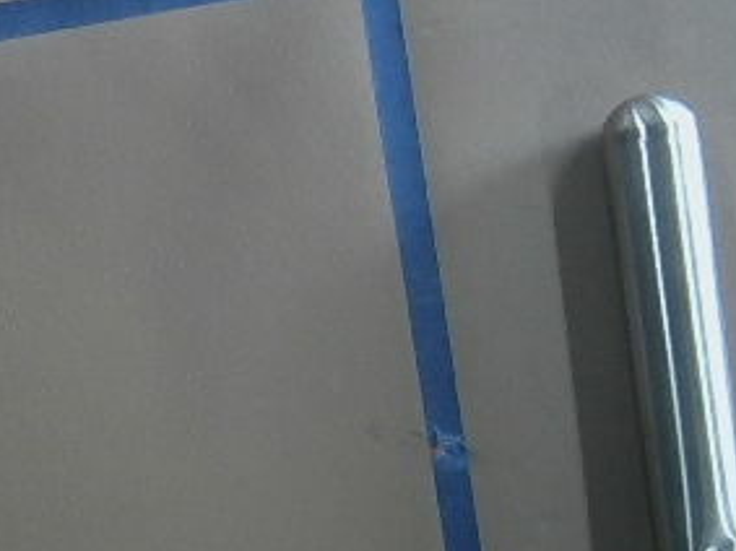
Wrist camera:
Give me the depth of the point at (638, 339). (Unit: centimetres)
32.7 centimetres
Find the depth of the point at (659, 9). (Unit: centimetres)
33.6 centimetres
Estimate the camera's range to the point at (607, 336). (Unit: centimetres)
33.8 centimetres
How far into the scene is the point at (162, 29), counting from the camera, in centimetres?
32.6 centimetres
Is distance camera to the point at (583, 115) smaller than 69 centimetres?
Yes
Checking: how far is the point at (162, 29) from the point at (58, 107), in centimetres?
3.5 centimetres
